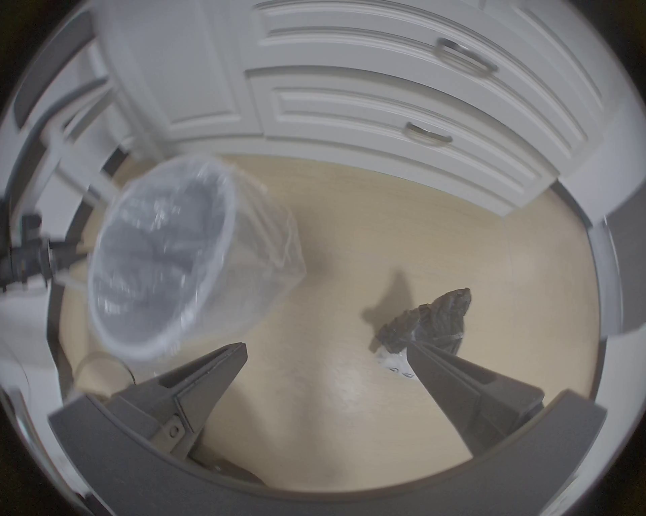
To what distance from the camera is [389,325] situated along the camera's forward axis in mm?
269

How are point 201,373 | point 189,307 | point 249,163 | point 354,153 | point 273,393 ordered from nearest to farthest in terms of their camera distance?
point 201,373
point 189,307
point 273,393
point 354,153
point 249,163

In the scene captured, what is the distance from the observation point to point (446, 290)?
351 mm

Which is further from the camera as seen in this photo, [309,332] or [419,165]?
[419,165]

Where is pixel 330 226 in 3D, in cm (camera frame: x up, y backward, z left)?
(7.3, -39.9, -1.7)

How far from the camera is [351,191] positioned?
1.417ft

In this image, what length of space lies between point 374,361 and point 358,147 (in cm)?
49.1

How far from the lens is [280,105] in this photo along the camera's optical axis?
31.1 cm

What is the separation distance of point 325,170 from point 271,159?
0.17 m

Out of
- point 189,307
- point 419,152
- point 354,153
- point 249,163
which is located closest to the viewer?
point 189,307

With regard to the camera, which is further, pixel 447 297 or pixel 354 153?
pixel 354 153

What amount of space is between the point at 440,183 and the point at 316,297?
0.46 meters

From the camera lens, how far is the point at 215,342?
30.9 cm

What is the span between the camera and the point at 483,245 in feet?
1.28

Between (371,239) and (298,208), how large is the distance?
0.19m

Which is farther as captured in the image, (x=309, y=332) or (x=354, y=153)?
(x=354, y=153)

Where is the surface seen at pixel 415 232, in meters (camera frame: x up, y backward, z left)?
(0.064, -0.396, -0.228)

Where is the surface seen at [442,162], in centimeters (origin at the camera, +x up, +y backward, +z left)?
(23.8, -34.7, -29.7)

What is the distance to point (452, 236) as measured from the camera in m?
0.40

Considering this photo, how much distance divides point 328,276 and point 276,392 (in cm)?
25.9

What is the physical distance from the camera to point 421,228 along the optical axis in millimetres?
401

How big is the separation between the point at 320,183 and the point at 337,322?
1.132ft

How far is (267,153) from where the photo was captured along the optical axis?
0.47 metres
